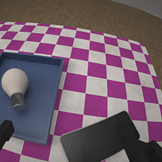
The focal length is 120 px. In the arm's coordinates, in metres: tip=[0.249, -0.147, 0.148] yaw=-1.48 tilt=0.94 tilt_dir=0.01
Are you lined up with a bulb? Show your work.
Bulb: at (16, 87)
Spot straight below the gripper: (61, 142)
Error right in the picture ~ -0.086 m
Error up in the picture ~ 0.082 m
Picture right, in the arm's axes = (cos(yaw), sin(yaw)) = (cos(-1.48), sin(-1.48)) = (0.091, -0.996)
Picture up, in the arm's axes = (-sin(yaw), cos(yaw)) = (0.996, 0.091)
Move = error right * picture right + error up * picture up = -0.086 * (0.091, -0.996) + 0.082 * (0.996, 0.091) = (0.074, 0.093) m
Target = tip + move = (0.249, -0.147) + (0.074, 0.093) = (0.323, -0.054) m
Length of the move = sqrt(0.074**2 + 0.093**2) = 0.119 m
Lined up (within 0.02 m)? 0.119 >= 0.02, so no
